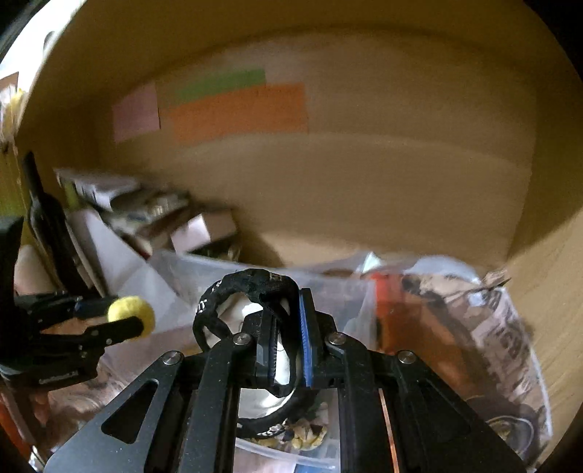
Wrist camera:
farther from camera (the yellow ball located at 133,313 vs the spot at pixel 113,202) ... The spot at pixel 113,202.
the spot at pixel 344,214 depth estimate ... 11.1 in.
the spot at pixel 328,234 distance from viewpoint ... 12.0 in.
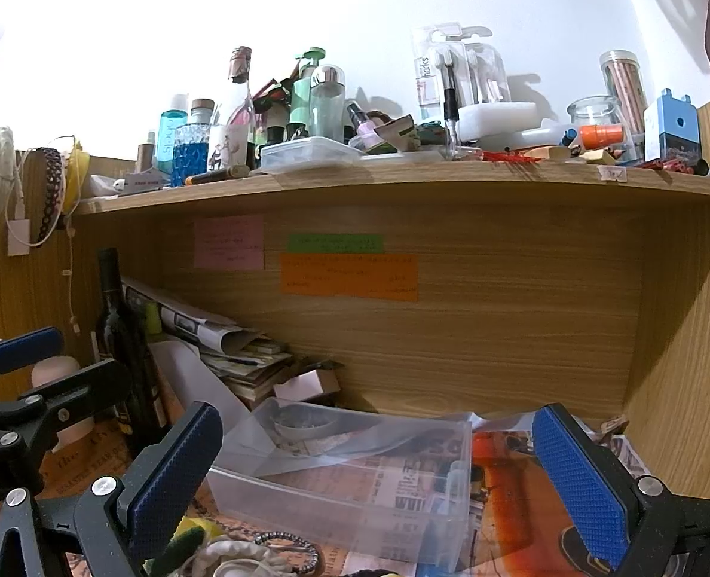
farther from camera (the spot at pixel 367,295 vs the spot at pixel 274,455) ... The spot at pixel 367,295.
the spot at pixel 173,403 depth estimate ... 16.6 in.
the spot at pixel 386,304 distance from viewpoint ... 20.0 in.
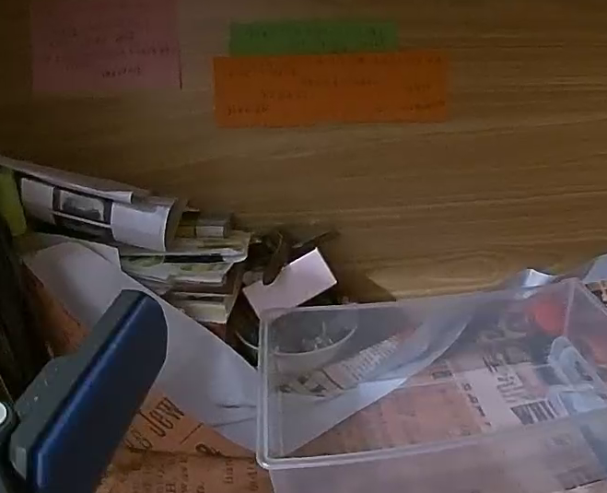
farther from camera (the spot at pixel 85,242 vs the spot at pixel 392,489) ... The spot at pixel 85,242.
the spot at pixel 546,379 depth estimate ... 17.0 in.
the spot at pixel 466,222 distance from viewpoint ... 20.5 in.
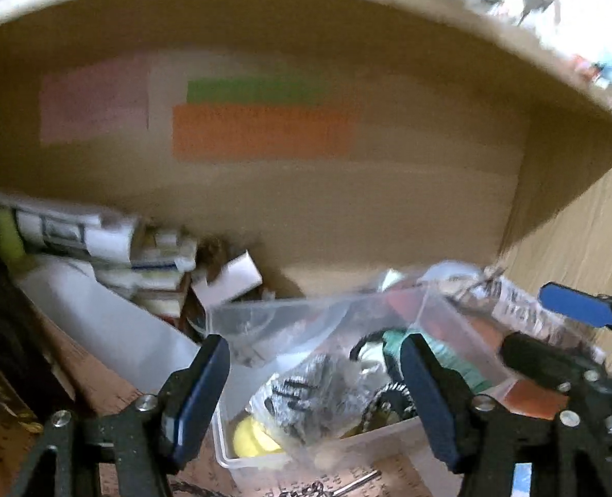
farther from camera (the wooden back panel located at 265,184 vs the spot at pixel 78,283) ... The wooden back panel located at 265,184.
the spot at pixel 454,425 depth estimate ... 2.5 in.
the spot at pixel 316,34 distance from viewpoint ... 8.5 in.
